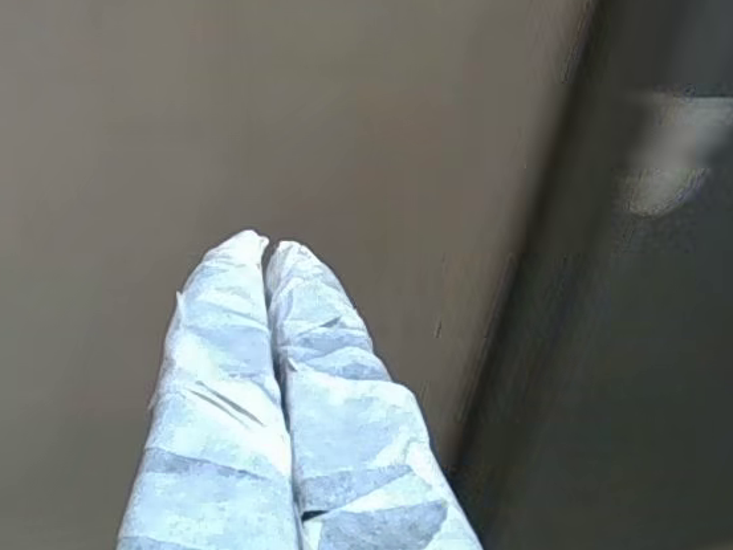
How far would I have to move to get from pixel column 450, row 385 to pixel column 119, row 481 in a straight line, in inches? Just the number.
13.0
How far would I have to move to get from pixel column 675, row 504 to pixel column 636, row 179 in a straight line, in inches? Just the number.
20.0
How far would I have to move to get from pixel column 723, row 529 to pixel column 420, row 129 in a straight line, in inches? Just the number.
29.9
delta depth pixel column 675, row 504 vs pixel column 450, row 385, in inches? Just the number.
7.6
Tell me the distance between the camera and pixel column 135, row 191. (in inches) Just the number.
23.2
